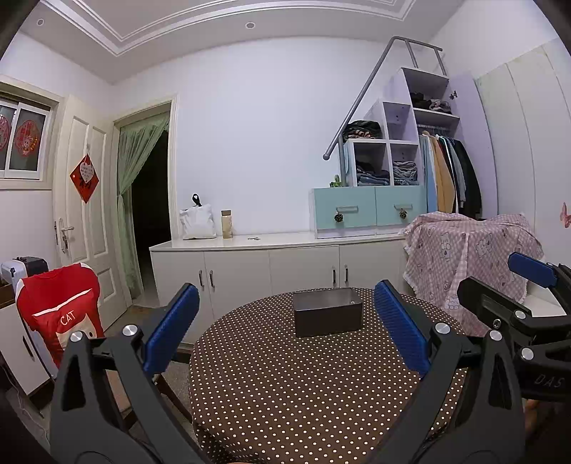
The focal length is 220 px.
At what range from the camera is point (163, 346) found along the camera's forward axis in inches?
2.73

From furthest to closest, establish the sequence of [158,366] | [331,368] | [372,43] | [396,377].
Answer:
[372,43], [331,368], [396,377], [158,366]

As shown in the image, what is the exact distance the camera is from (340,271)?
3.802 feet

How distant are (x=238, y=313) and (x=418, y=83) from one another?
192.9cm

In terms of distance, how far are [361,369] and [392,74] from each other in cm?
217.1

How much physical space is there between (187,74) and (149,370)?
7.503 feet

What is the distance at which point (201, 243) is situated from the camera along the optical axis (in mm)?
1318

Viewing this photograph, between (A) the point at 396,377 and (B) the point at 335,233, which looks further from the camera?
(B) the point at 335,233

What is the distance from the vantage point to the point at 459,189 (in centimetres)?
112.2

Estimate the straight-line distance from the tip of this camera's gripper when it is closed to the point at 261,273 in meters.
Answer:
1.08

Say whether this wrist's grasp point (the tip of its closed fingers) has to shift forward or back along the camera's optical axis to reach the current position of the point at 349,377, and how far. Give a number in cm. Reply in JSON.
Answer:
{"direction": "forward", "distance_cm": 14.4}

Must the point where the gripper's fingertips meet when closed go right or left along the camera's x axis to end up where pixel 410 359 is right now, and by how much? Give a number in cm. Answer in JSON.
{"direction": "right", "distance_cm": 4.8}

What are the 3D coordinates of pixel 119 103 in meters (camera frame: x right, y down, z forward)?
(-1.822, -1.282, 1.632)

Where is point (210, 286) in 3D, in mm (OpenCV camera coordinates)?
(-442, 375, 1188)

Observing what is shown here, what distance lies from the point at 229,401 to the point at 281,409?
0.08 metres

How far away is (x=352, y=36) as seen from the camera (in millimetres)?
1489

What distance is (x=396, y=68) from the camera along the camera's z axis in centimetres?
151.3

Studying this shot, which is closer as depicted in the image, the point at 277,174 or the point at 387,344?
the point at 387,344

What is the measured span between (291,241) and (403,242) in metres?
0.65

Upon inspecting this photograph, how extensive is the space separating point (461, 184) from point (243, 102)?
173.2 cm

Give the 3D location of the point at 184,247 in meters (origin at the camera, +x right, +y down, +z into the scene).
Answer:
(-0.598, 0.154, 1.192)

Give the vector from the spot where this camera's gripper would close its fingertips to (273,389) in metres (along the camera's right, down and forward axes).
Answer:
(-0.020, 0.219, 0.132)

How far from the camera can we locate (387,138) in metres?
1.21

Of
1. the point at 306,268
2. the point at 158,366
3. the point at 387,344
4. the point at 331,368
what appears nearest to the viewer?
the point at 158,366

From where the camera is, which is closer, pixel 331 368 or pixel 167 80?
pixel 331 368

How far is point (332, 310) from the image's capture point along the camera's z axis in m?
0.41

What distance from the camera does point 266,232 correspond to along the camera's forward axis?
1.62 m
